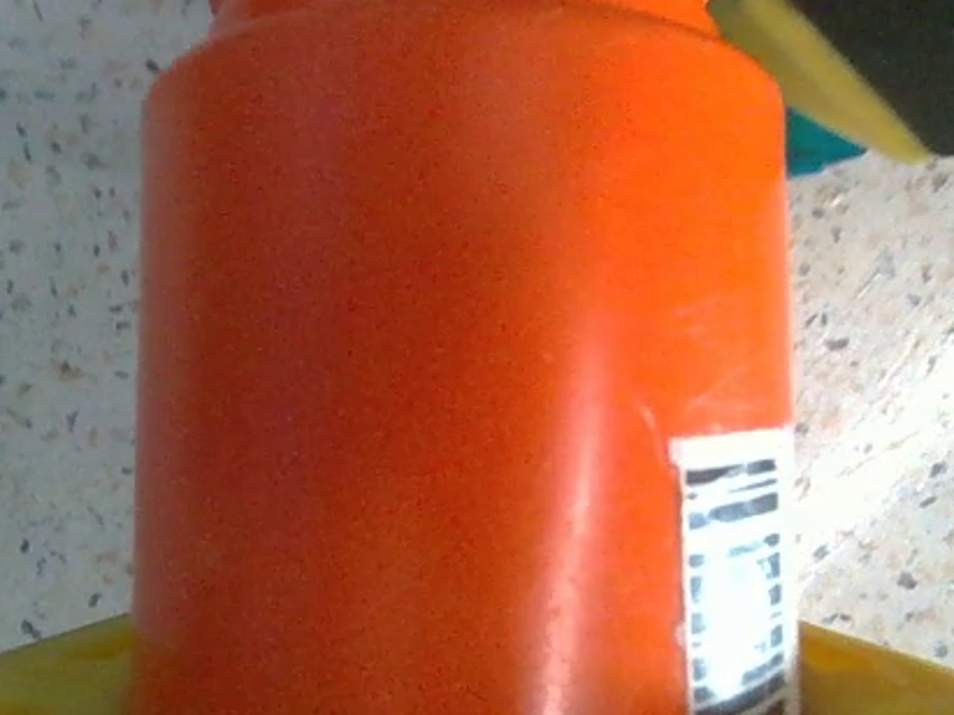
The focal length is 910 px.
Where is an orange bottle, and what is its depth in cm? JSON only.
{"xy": [463, 625], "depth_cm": 5.2}
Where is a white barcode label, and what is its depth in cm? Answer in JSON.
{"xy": [736, 474], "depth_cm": 5.8}
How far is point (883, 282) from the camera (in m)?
0.167
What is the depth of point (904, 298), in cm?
16.8
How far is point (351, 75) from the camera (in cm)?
5.4
